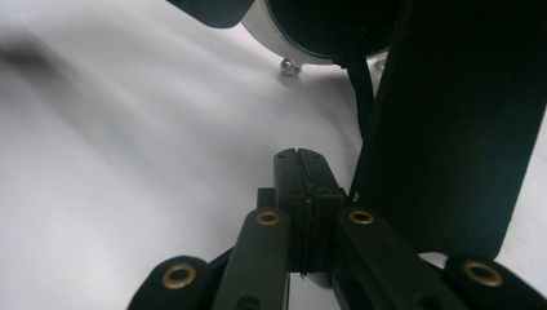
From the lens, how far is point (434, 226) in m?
0.094

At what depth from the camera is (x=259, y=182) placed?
125 millimetres

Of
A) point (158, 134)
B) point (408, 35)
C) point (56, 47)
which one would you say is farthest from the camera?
point (56, 47)

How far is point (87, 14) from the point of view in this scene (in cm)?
18.8

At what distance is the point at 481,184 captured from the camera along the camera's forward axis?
0.105 meters

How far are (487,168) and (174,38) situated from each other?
181mm

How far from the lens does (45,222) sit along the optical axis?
0.110 m

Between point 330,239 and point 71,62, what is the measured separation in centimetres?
17.6

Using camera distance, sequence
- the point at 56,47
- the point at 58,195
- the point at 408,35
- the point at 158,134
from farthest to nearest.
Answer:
the point at 56,47 > the point at 158,134 > the point at 58,195 > the point at 408,35

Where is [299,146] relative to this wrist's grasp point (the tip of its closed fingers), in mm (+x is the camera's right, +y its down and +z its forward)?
(4, -13, 24)

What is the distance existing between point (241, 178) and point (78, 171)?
0.238 ft

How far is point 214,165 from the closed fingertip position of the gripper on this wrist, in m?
0.039

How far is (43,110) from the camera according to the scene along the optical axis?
0.141 meters

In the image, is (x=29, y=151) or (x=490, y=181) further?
(x=29, y=151)

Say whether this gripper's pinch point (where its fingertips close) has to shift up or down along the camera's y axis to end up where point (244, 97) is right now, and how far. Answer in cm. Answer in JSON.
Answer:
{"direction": "up", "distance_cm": 4.0}

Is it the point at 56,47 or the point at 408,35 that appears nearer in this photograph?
the point at 408,35

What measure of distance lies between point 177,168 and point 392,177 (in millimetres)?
90

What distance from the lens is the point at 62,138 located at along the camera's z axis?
132 mm

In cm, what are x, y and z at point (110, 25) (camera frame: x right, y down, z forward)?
(-10.7, -8.6, 18.3)

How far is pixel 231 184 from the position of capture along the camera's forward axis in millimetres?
123

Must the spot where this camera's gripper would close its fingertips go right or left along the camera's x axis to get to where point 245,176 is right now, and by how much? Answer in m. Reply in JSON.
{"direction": "left", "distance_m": 0.021}

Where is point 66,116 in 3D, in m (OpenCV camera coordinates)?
(-0.103, -0.020, 0.139)

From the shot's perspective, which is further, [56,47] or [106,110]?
[56,47]

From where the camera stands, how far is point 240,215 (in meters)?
0.116

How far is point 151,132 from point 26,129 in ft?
0.195

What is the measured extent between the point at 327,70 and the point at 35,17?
0.194m

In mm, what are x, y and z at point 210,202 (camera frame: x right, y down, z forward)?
(-26, 20, 118)
